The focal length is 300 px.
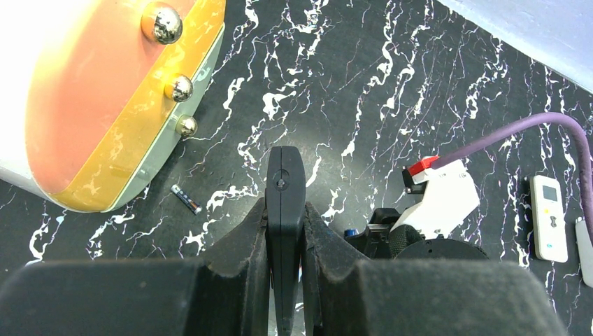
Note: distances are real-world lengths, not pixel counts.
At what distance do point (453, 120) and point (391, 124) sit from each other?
11.9 cm

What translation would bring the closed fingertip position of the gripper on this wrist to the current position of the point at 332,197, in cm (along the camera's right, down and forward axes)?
(5.7, 1.8, 25.3)

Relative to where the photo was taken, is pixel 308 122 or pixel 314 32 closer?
pixel 308 122

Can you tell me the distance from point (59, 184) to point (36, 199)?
20.5 centimetres

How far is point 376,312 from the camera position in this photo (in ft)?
0.103

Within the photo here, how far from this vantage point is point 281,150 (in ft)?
0.371

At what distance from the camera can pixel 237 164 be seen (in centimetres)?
38.0

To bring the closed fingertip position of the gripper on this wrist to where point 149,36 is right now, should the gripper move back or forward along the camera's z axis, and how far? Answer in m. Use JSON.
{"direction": "forward", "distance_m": 0.023}

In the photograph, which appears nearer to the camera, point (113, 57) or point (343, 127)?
point (113, 57)

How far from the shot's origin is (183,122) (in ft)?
1.002

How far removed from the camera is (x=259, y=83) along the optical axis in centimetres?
41.4

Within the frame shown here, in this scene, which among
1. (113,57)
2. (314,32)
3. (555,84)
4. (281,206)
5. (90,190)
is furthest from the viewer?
(555,84)

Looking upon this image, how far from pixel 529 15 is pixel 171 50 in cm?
63.6

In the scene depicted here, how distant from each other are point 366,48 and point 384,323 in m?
0.508

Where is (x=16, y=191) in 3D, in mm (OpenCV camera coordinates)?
(-287, 21, 312)

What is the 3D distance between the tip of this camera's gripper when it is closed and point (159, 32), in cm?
12.2

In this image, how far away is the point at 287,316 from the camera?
0.115 metres

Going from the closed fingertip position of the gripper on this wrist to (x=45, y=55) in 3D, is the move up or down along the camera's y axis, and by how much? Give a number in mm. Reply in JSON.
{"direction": "up", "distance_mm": 66}

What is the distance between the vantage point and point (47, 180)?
159 mm

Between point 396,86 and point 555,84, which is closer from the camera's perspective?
point 396,86

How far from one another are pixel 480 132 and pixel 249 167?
0.394 m

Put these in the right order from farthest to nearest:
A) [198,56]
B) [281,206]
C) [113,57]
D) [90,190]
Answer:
1. [198,56]
2. [90,190]
3. [113,57]
4. [281,206]

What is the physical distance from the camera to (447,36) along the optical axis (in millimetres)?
536

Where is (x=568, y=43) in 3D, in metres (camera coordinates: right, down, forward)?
(0.516, -0.236, 0.556)

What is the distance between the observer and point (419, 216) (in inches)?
9.57

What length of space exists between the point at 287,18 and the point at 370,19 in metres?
0.146

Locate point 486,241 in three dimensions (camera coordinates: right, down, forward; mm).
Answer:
(293, 106, 449)
